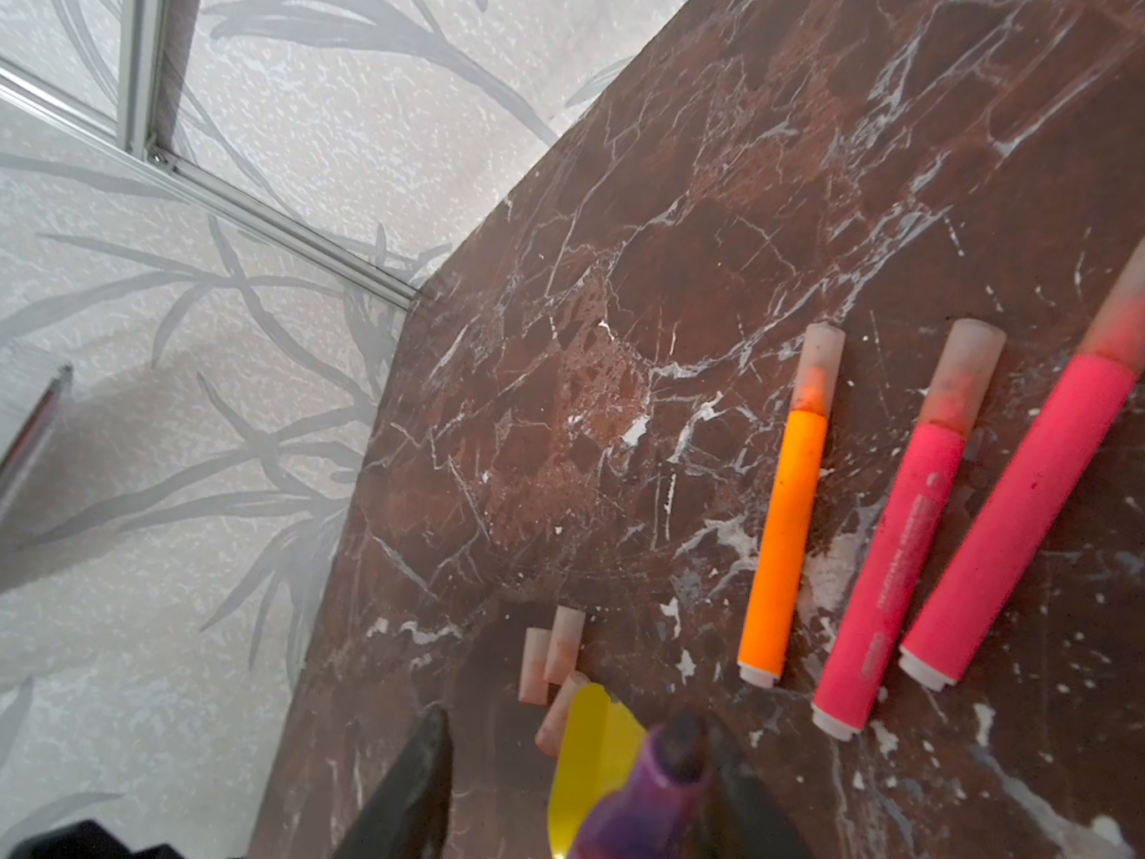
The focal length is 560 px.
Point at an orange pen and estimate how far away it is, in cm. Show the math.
Location: (775, 585)
Endpoints: (756, 684), (826, 323)
Size in the image = √((826 − 756)² + (684 − 323)²) = 368 px
Physical size ≈ 13.5 cm
Distance from the camera = focal length × physical size / size in the image = 560 × 13.5 / 368 = 20.5 cm
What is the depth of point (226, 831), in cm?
64.1
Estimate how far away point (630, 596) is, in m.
0.28
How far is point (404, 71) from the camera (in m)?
0.61
